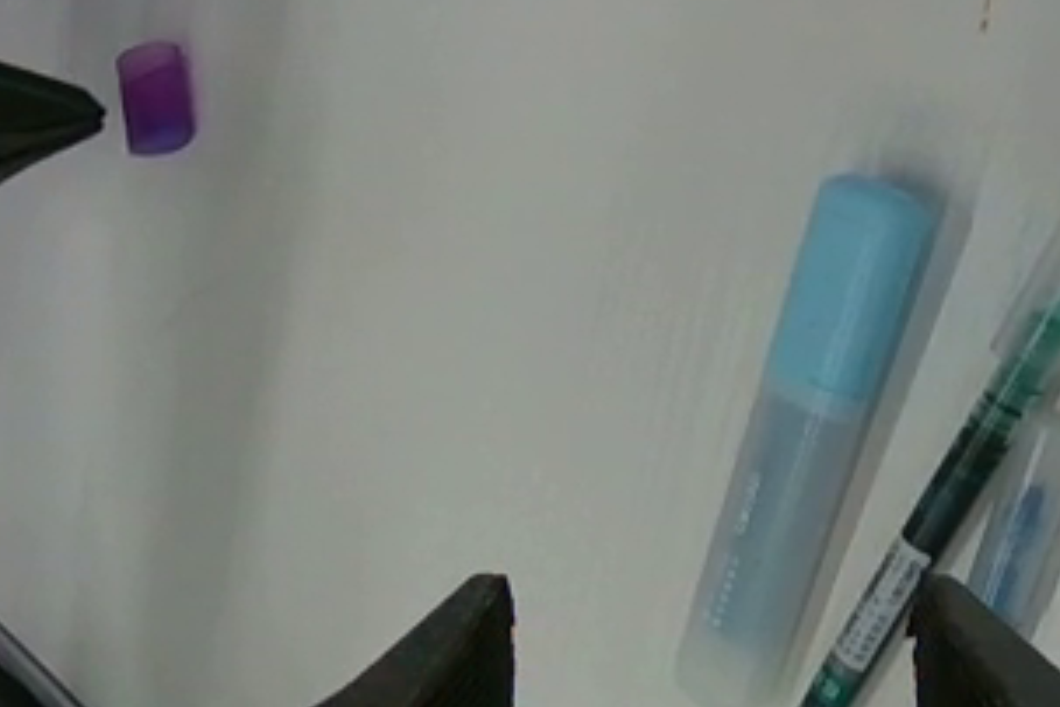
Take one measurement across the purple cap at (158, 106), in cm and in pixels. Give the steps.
Physical size ≈ 3.5 cm
Opposite edges: (149, 43), (165, 153)
Apparent size = √((165 - 149)² + (153 - 43)²) = 111 px
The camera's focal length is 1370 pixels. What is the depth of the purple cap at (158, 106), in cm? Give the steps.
Distance = focal length × physical size / apparent size = 1370 × 3.5 / 111 = 43.2 cm
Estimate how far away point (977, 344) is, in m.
0.27
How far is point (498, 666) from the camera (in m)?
0.13
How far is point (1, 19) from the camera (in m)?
0.52
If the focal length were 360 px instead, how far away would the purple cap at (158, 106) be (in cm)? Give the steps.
Distance = focal length × physical size / apparent size = 360 × 3.5 / 111 = 11.4 cm
